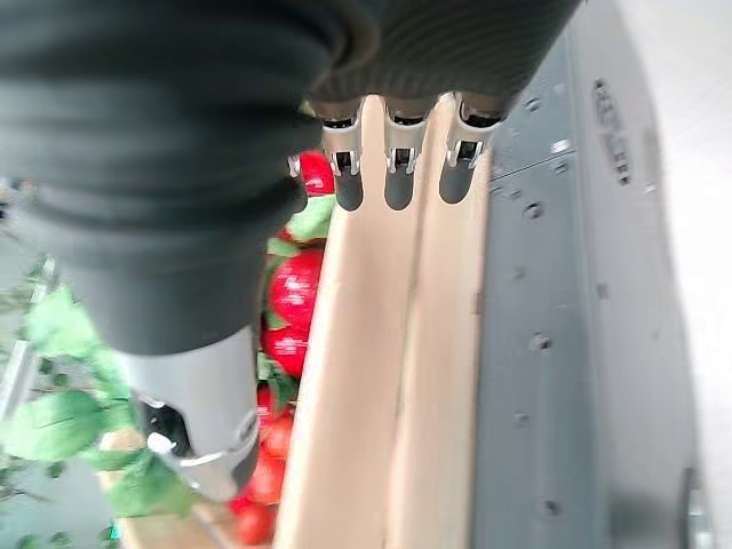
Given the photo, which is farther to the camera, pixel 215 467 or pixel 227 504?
pixel 227 504

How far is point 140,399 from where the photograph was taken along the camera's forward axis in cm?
6.5

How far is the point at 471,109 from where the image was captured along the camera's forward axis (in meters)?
0.107

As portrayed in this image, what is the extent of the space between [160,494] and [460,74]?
0.324 meters

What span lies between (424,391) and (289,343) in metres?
0.106

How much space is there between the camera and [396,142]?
0.441ft

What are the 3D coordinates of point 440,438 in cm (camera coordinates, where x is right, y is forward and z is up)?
(5.0, 19.5, -7.9)

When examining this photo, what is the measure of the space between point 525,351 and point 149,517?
0.291m

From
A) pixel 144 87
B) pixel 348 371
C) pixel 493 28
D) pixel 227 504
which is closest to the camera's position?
pixel 144 87

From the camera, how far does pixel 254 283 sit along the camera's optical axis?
0.207ft

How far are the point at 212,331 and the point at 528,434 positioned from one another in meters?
0.202

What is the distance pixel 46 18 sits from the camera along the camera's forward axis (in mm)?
35

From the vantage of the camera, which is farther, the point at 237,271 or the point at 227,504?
the point at 227,504

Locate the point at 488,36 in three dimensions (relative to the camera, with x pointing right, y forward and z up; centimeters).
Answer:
(2.6, 6.7, 4.7)

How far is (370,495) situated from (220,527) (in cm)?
18.0

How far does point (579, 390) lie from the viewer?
0.196m

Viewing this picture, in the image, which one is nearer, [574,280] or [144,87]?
[144,87]

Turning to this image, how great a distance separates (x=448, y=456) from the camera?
0.653ft

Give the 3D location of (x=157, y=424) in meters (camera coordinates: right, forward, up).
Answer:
(-0.034, 0.065, -0.024)

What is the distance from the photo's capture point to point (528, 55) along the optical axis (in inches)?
2.88

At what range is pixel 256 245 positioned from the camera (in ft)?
0.194

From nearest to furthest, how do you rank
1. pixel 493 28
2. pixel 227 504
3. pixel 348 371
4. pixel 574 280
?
pixel 493 28 → pixel 348 371 → pixel 574 280 → pixel 227 504

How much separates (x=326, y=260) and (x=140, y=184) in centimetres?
11.8
